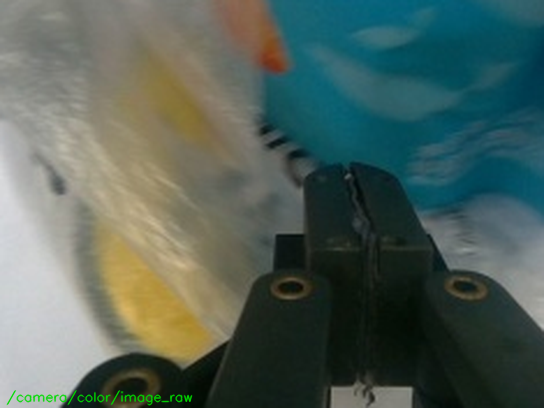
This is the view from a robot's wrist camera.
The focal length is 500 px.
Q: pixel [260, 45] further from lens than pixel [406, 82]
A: Yes.
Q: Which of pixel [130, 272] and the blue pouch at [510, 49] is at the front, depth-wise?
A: Going with the blue pouch at [510, 49].
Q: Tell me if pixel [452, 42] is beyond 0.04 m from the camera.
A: Yes.
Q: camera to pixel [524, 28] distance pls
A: Depth: 0.074 m.
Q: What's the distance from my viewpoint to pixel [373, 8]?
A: Close to 0.080 m.
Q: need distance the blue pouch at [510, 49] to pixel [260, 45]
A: Close to 0.060 m.
